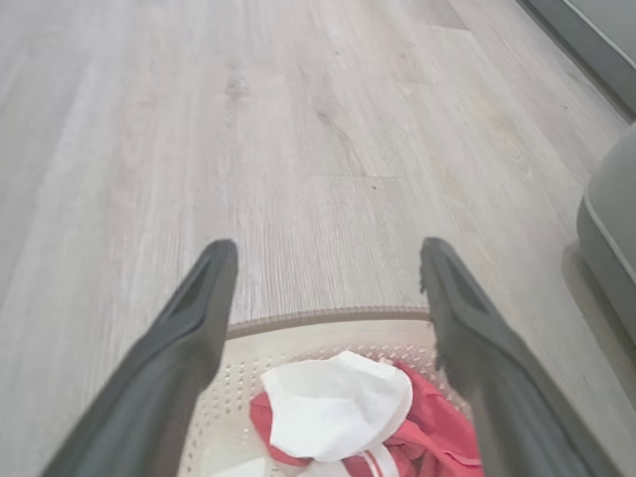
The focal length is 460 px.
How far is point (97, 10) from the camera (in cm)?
98.5
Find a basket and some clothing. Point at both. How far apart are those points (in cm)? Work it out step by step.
Basket: pixel (316, 321), depth ≈ 41.5 cm
Clothing: pixel (364, 446), depth ≈ 40.5 cm
Difference in the image plane ≈ 11.7 cm
Depth difference = 41.5 - 40.5 = 1.0 cm
Straight-line distance = √(difference in the image plane² + depth difference²) = √(11.7² + 1.0²) = 11.7 cm
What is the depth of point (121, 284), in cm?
56.2
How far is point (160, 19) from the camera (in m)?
1.011
